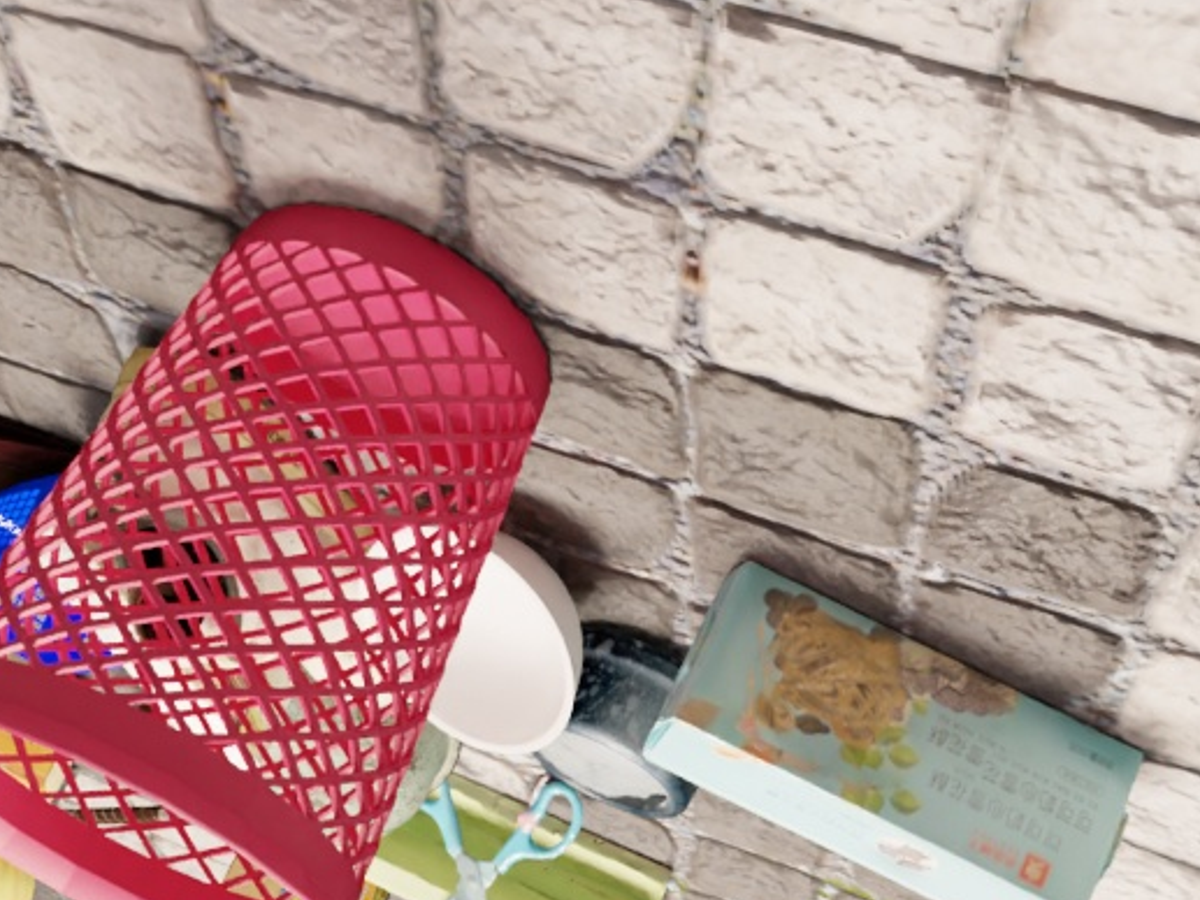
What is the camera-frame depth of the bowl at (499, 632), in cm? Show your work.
Edge pixels: (545, 560), (475, 749)
True span across the view ≈ 8.5 cm
Span in pixels = sqrt((545 - 475)^2 + (749 - 560)^2) = 202 px
Focal length ≈ 2130 px
Depth = focal length * true span / span in pixels = 2130 * 8.5 / 202 = 89.6 cm
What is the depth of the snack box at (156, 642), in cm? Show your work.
Edge pixels: (28, 642), (317, 642)
True span across the view ≈ 13.2 cm
Span in pixels = 317 - 28 = 289 px
Depth = focal length * true span / span in pixels = 2130 * 13.2 / 289 = 97.3 cm
